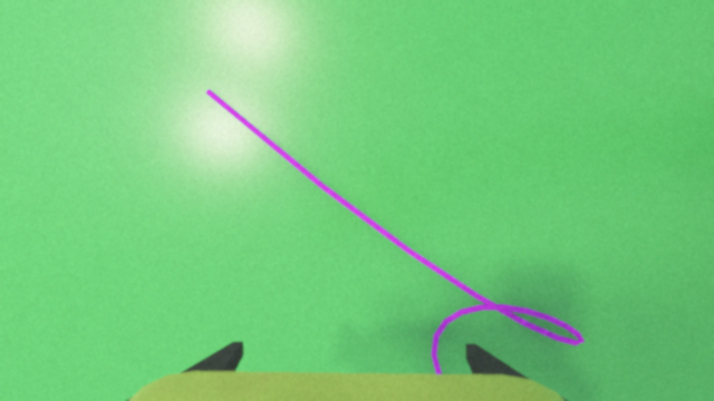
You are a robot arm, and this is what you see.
Q1. Quick check: how far is the surface at <623, 98> from the surface at <562, 388>? Measure in millimetres. Write numbers in words.
A1. one hundred seventy-seven millimetres

Q2. Quick check: how far is the surface at <365, 29> from the surface at <11, 16>? Measure in millimetres. Write numbers in words.
A2. two hundred four millimetres

Q3. Quick check: how far is the surface at <497, 143> from the surface at <359, 273>? Measure in millimetres. Write numbers in words.
A3. one hundred eleven millimetres

